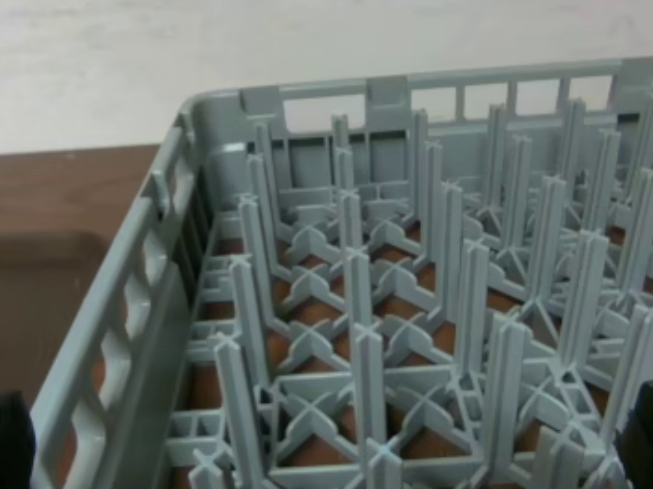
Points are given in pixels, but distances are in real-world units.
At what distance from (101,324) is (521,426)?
0.188m

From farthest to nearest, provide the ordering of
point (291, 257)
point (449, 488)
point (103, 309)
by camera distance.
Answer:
point (291, 257), point (449, 488), point (103, 309)

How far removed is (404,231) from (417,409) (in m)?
0.183

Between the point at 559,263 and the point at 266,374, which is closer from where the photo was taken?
the point at 266,374

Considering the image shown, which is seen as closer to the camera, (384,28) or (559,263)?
(559,263)

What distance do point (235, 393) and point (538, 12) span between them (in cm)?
47.2

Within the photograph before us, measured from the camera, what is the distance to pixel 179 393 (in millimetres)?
313

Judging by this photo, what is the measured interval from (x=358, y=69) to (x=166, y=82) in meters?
0.187

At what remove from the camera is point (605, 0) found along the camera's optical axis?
1.784 ft

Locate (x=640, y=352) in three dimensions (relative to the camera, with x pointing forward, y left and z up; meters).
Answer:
(0.231, -0.119, -0.041)

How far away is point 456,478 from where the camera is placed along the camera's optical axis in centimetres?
26.7

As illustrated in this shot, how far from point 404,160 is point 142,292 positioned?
25.2 cm

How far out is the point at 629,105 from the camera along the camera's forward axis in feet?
1.488

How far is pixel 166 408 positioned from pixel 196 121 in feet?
0.699

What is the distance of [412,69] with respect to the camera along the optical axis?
0.576m

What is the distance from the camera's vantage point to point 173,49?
1.851 ft

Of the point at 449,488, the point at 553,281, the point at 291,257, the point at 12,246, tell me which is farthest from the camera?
the point at 12,246

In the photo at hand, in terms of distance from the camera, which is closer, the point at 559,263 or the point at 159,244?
the point at 159,244

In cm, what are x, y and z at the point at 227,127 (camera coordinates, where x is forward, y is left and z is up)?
(45.4, 7.5, 8.9)

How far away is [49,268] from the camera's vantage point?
43.8 cm

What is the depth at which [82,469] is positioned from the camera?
217 mm

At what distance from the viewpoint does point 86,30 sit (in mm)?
554

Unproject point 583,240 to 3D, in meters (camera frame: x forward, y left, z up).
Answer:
(0.274, -0.116, 0.002)
